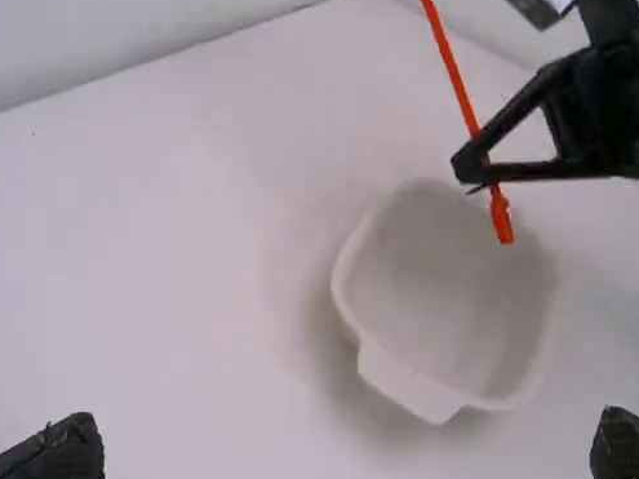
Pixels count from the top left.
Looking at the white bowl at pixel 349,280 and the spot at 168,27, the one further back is the spot at 168,27.
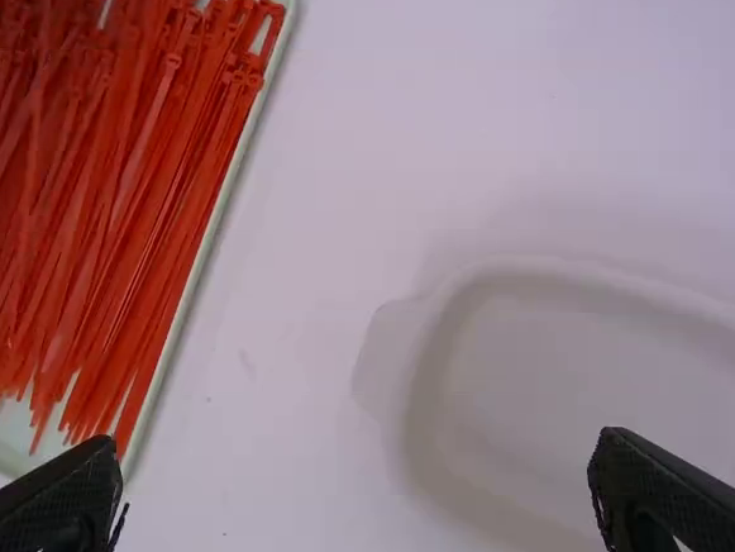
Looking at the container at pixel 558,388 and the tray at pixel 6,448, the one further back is the tray.
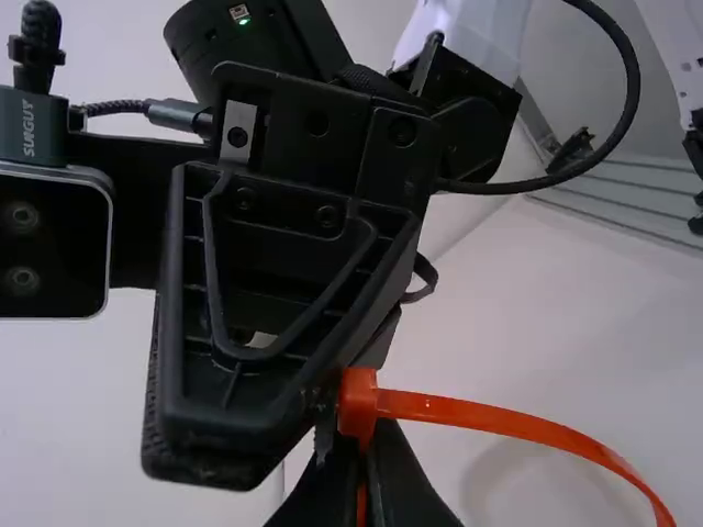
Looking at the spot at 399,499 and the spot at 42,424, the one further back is the spot at 42,424.
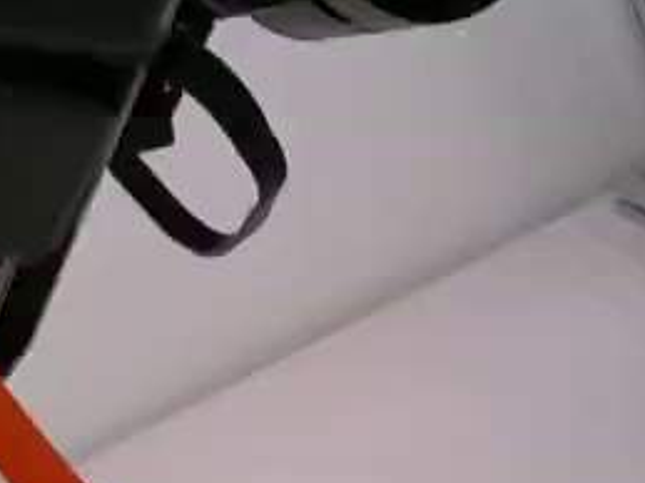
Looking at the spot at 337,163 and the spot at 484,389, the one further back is the spot at 337,163.
